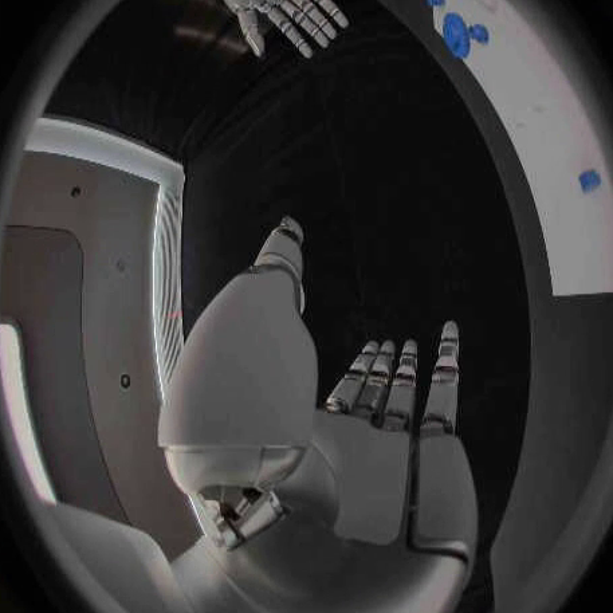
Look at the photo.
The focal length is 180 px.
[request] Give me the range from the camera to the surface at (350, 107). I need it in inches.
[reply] 23 in
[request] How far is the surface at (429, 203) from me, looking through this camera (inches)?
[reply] 17 in
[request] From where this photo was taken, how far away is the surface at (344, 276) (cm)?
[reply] 57 cm
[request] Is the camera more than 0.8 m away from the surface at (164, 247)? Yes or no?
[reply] yes
